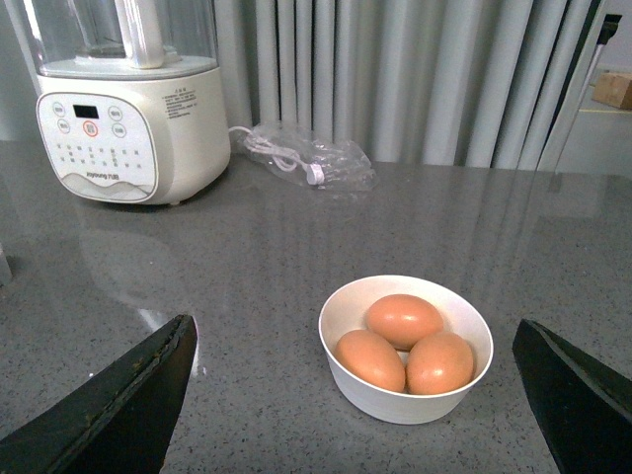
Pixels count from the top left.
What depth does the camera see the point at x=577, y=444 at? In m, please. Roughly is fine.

It's 0.08 m away.

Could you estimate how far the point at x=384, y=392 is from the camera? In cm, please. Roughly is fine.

Estimated at 23 cm.

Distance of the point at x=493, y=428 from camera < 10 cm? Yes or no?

no

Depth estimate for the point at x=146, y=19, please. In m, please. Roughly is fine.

About 0.42 m.

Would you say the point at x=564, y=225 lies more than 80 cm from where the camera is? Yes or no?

no

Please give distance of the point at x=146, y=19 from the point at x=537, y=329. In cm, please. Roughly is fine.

roughly 49 cm

